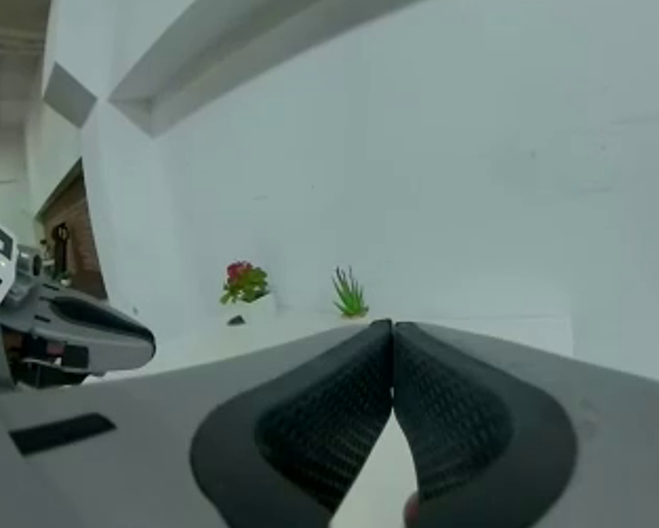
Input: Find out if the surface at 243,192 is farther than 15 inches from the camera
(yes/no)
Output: yes
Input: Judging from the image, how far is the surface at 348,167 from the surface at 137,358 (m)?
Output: 0.485 metres
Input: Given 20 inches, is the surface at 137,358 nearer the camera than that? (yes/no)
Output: yes
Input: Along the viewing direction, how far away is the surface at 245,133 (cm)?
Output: 78.5 centimetres
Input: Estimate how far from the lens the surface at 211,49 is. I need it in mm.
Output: 783 millimetres
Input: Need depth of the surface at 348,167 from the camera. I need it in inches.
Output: 24.3 inches
